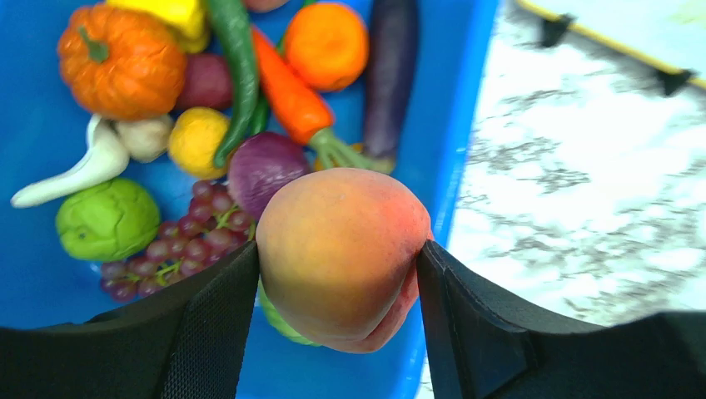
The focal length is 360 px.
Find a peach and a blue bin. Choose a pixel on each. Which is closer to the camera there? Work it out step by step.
Peach: at (333, 241), depth ~ 12.0 cm
Blue bin: at (33, 275), depth ~ 25.7 cm
Comparison: 12.0 < 25.7
Answer: peach
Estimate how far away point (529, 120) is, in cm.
38.1
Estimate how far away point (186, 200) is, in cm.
32.7
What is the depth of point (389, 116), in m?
0.31
